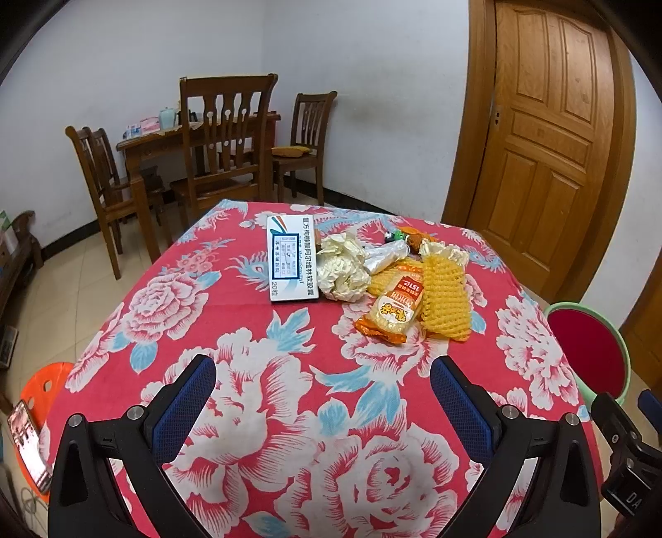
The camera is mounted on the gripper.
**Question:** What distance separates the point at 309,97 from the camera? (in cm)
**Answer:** about 159.0 cm

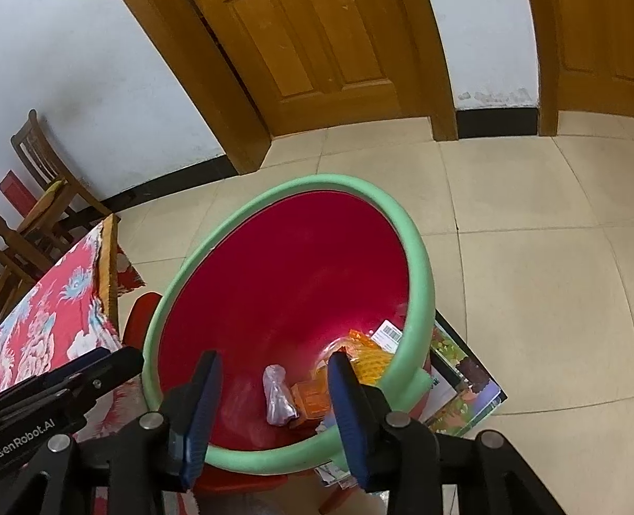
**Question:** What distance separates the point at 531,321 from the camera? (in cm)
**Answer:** about 64.3 cm

